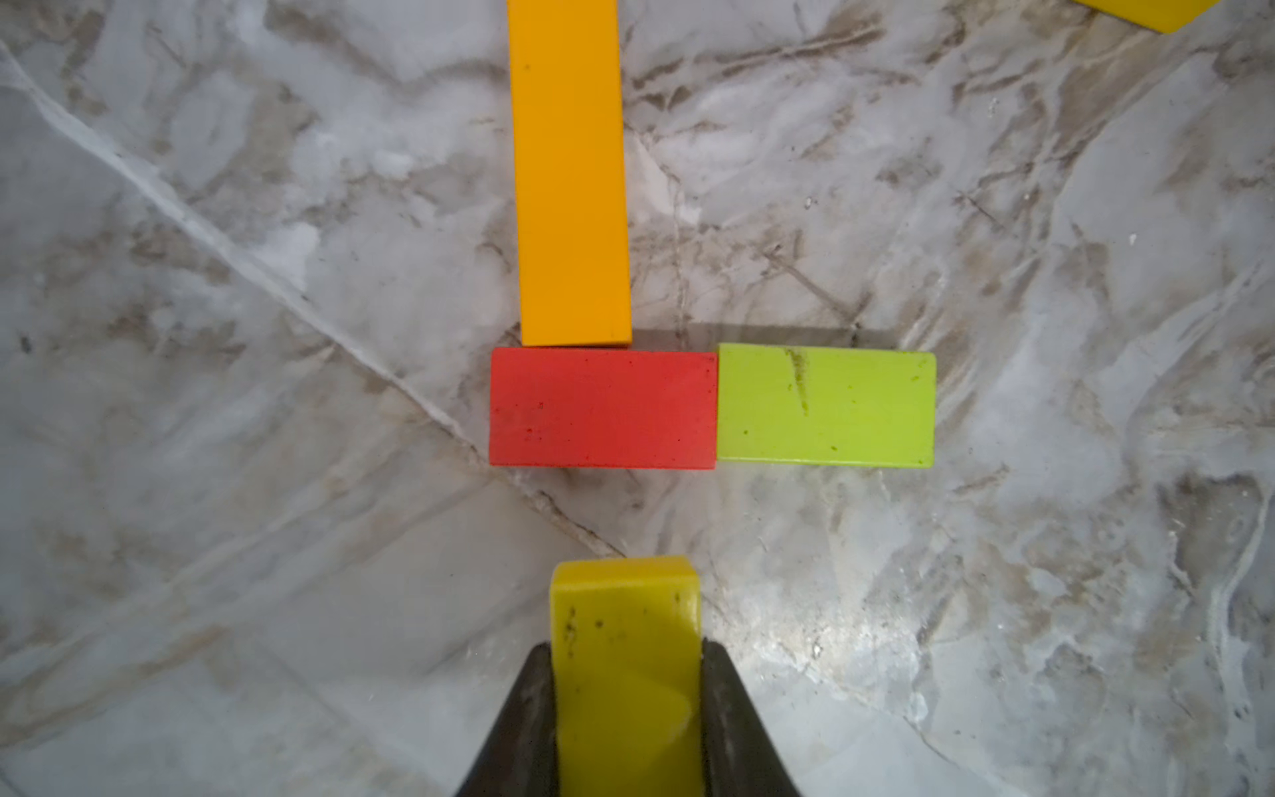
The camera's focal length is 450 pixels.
### Camera distance of the long bar at 569,171?
Roughly 12.1 cm.

### Measure the width of the short bar at 603,406 from the image.
I'd estimate 3.1 cm.

### The short bar at 603,406 — how long is it?
Estimated 6.1 cm.

### What's the camera's distance to the short bar at 603,406?
Roughly 12.1 cm.

